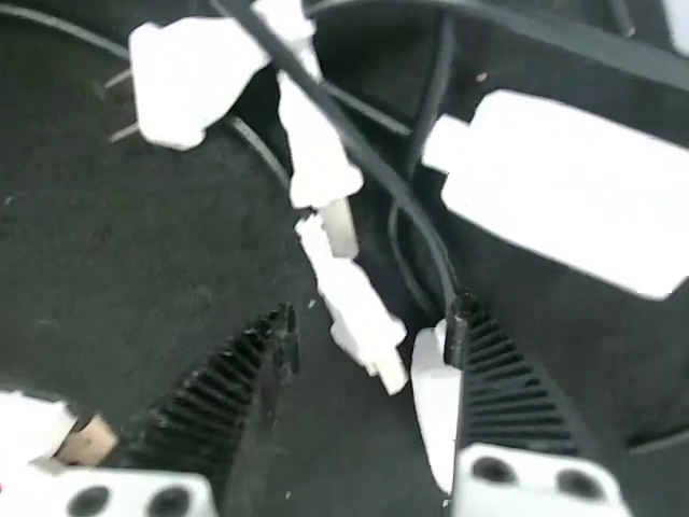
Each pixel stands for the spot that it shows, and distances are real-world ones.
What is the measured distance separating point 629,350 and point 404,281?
0.233ft

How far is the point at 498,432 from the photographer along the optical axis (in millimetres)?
85

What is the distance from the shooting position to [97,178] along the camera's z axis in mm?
128

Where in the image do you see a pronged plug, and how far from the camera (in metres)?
(184, 70), 0.100 metres

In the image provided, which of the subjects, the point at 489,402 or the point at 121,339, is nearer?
the point at 489,402

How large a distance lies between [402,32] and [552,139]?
0.040 metres

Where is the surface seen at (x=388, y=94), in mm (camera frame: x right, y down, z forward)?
(12, -36, 114)

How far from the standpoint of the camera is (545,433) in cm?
8.3

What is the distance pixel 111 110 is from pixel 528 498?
118mm

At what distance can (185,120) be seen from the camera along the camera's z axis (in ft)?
0.345

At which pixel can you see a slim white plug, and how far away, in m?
[350, 303], 0.125 m

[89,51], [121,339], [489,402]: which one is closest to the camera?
[489,402]

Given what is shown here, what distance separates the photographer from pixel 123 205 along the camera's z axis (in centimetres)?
13.1

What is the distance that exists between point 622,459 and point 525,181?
0.409 feet

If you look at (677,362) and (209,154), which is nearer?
(209,154)

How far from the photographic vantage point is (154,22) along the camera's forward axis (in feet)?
0.357

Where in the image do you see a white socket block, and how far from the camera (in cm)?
[565,194], 9.8 cm

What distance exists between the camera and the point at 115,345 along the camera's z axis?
15.6 cm

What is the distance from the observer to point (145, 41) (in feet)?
0.325

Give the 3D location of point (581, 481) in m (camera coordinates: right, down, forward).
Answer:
(0.036, 0.034, 0.073)
